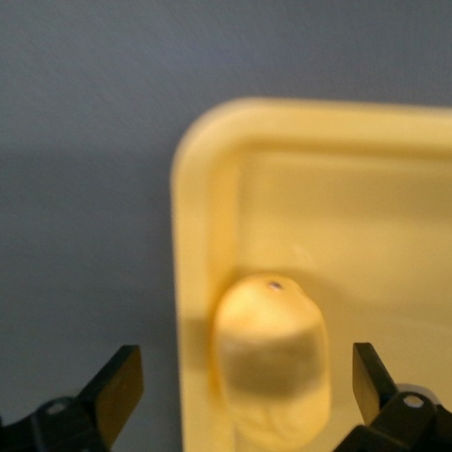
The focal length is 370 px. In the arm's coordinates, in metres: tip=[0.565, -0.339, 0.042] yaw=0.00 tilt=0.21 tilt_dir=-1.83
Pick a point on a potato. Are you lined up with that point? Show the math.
Potato: at (270, 356)
Going straight down, the gripper lands at: (248, 368)
Gap right in the picture: about 0.010 m
Gap up in the picture: about 0.007 m
Picture right, in the arm's axes = (cos(yaw), sin(yaw)) = (cos(0.00), sin(0.00)) = (1.000, 0.000)
Picture up, in the arm's axes = (-sin(yaw), cos(yaw)) = (0.000, 1.000)
Move = gap right * picture right + gap up * picture up = 0.010 * (1.000, 0.000) + 0.007 * (0.000, 1.000) = (0.010, 0.007) m
New position = tip + move = (0.565, -0.339) + (0.010, 0.007) = (0.575, -0.332) m
Distance to move = sqrt(0.010^2 + 0.007^2) = 0.012 m
Lined up (within 0.02 m)? 0.012 < 0.02, so yes
